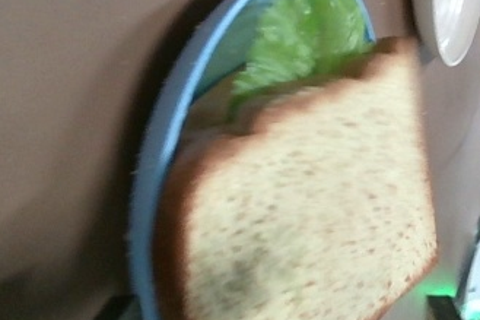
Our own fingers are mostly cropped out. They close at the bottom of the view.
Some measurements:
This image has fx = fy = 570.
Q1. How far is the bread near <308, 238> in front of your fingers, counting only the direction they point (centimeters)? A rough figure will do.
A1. ~5 cm

